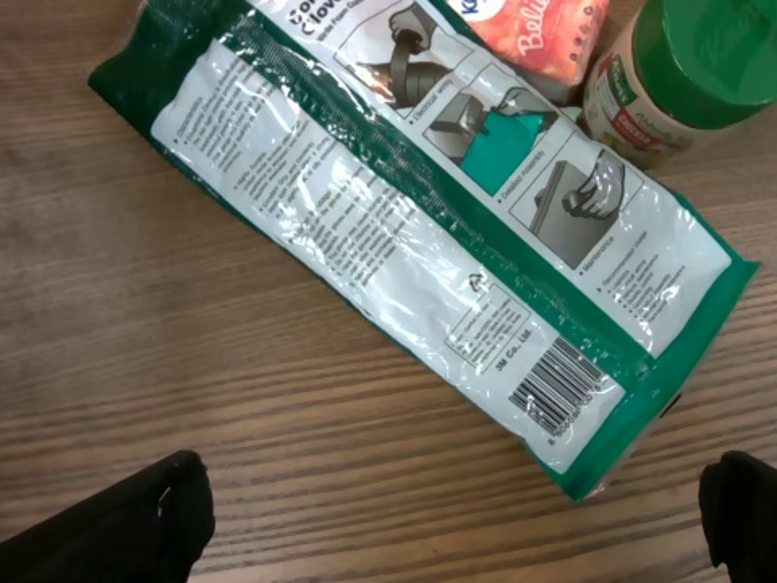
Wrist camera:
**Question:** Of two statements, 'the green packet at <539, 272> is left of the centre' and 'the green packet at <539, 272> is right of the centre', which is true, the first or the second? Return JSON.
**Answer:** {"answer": "the second"}

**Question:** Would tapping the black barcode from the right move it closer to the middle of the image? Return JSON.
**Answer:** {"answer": "yes"}

